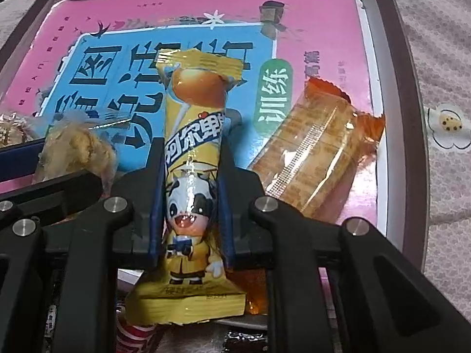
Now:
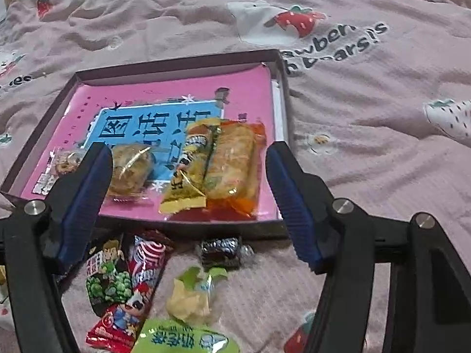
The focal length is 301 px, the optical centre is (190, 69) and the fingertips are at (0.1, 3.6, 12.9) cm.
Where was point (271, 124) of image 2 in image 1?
[364, 75]
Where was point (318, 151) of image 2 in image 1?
[445, 145]
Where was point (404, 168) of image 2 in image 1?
out of view
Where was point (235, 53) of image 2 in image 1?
out of view
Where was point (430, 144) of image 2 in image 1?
out of view
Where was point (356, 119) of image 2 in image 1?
out of view
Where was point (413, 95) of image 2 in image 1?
out of view
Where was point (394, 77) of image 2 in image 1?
out of view
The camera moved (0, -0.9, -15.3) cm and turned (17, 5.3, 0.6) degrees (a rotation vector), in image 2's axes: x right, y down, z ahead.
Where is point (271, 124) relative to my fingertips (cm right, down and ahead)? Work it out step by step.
In image 1: (364, 75)
Lens distortion: too large to triangulate
Depth ≈ 30.0 cm
Right of the camera ≈ 8.3 cm
Down from the camera ≈ 5.7 cm
From the fingertips = (right, down, depth) - fingertips = (8.3, 5.7, 30.0) - (0.1, 3.6, 12.9) = (8.2, 2.1, 17.1) cm
Between the fingers? no
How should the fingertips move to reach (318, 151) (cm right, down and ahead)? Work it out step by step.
In image 1: (445, 145)
Lens distortion: too large to triangulate
Depth ≈ 25.6 cm
Right of the camera ≈ 11.9 cm
Down from the camera ≈ 7.7 cm
From the fingertips = (right, down, depth) - fingertips = (11.9, 7.7, 25.6) - (0.1, 3.6, 12.9) = (11.8, 4.1, 12.7) cm
Between the fingers? no
